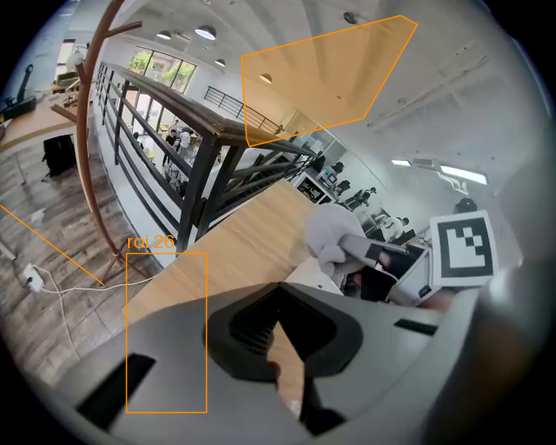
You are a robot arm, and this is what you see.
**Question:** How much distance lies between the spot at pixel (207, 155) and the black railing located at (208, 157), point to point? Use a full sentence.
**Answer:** The estimated distance from the black railing located at (208, 157) to the spot at pixel (207, 155) is 9 mm.

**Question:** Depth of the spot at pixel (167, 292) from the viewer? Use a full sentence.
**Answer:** Along the camera's viewing axis, the spot at pixel (167, 292) is 198 mm out.

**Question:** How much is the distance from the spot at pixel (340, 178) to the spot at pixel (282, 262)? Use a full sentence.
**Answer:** Going straight from the spot at pixel (340, 178) to the spot at pixel (282, 262) covers 5957 mm.

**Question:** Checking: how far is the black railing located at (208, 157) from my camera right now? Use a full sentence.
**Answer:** The black railing located at (208, 157) is at a depth of 356 mm.

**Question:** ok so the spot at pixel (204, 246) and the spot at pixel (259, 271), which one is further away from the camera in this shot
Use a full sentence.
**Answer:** Between the spot at pixel (204, 246) and the spot at pixel (259, 271), the greater distance from the camera belongs to the spot at pixel (259, 271).

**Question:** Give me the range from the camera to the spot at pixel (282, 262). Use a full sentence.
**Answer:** Measured from the camera, the spot at pixel (282, 262) is 435 mm away.

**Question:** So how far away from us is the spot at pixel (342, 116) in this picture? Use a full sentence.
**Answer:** From the look of it, the spot at pixel (342, 116) is 4193 mm from the camera.

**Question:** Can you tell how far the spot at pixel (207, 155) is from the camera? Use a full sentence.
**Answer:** From the viewpoint of this photo, the spot at pixel (207, 155) is 352 mm away.

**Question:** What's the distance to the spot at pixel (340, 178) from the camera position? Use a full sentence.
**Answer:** The distance between the camera and the spot at pixel (340, 178) comes out to 5327 mm.

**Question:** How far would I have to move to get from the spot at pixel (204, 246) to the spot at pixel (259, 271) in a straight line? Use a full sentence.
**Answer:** The 3D distance between the spot at pixel (204, 246) and the spot at pixel (259, 271) comes to 167 mm.

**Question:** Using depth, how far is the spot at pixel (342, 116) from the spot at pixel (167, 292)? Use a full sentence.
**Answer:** The real-world distance between the spot at pixel (342, 116) and the spot at pixel (167, 292) is approximately 6585 mm.

